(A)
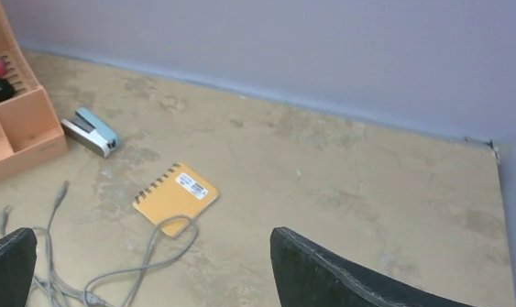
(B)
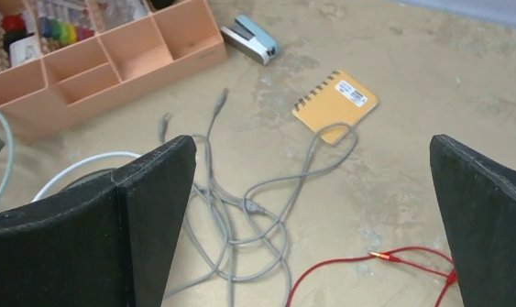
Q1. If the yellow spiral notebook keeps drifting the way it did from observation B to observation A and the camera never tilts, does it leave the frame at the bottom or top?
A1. Bottom.

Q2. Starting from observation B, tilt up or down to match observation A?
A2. Up.

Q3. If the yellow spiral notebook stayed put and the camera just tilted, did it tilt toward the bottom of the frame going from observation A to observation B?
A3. Yes.

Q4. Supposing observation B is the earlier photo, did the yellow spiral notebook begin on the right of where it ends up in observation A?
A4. Yes.

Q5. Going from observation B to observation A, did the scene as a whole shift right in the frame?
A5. No.

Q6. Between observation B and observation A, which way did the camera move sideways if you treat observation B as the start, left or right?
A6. Right.

